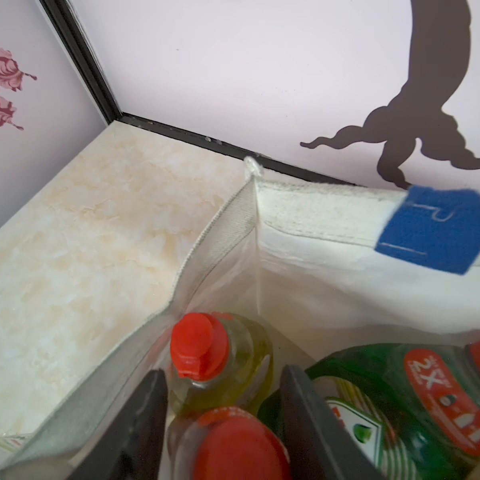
end effector tip to the yellow-green bottle @ x=221, y=349 distance	3.4 cm.
